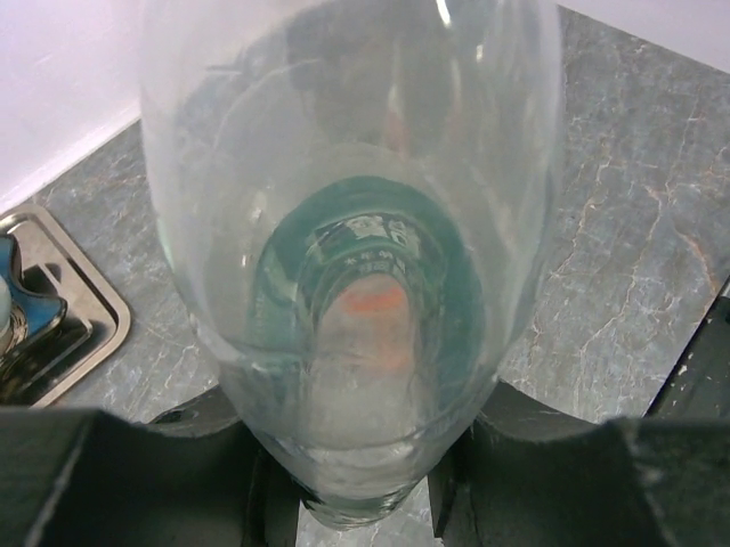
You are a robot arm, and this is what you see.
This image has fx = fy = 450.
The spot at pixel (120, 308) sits 47.6cm from the camera.
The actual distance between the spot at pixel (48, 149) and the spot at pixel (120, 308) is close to 27.0cm.
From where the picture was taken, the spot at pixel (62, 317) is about 45.5cm away.
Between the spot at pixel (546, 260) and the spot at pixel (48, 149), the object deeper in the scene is the spot at pixel (48, 149).
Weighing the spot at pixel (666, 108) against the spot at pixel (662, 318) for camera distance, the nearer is the spot at pixel (662, 318).
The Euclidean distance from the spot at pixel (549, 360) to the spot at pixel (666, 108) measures 38.7cm.
